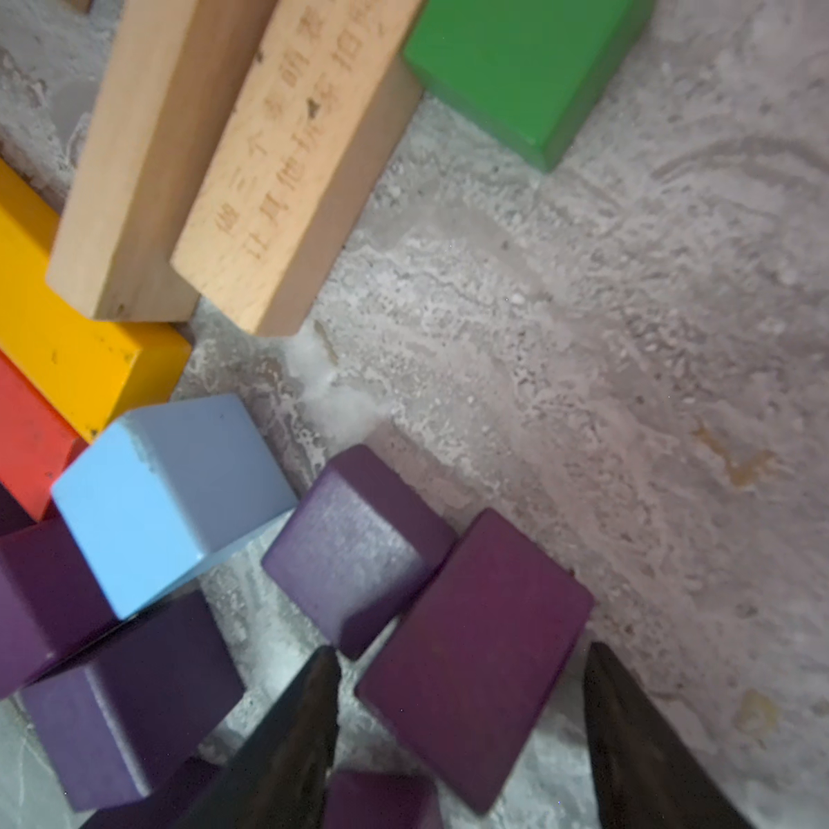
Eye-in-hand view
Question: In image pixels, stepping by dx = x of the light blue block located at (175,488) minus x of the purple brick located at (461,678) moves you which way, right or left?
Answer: left

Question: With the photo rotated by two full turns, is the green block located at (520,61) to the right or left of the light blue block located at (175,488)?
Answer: right

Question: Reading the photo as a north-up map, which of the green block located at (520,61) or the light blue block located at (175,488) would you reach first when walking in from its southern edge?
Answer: the light blue block

